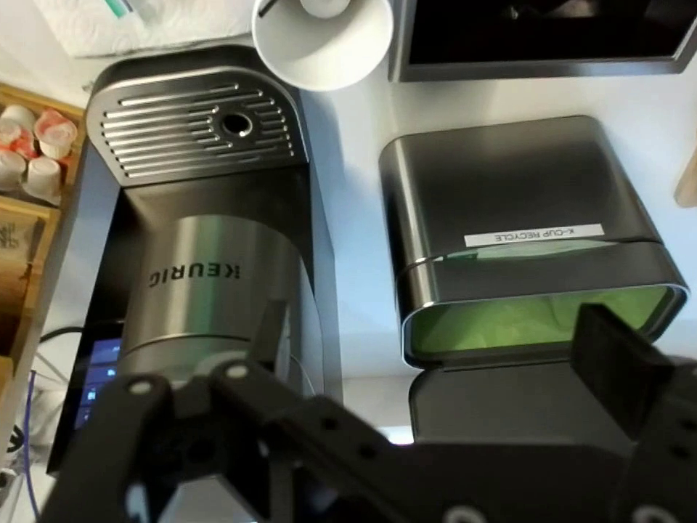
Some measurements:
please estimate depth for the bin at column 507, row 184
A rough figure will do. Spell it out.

Forty-one centimetres

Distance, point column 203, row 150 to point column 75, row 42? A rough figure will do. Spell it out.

Eleven centimetres

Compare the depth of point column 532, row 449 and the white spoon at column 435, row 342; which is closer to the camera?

No white spoon in view

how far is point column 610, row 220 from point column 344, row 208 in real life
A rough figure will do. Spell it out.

Twenty-five centimetres

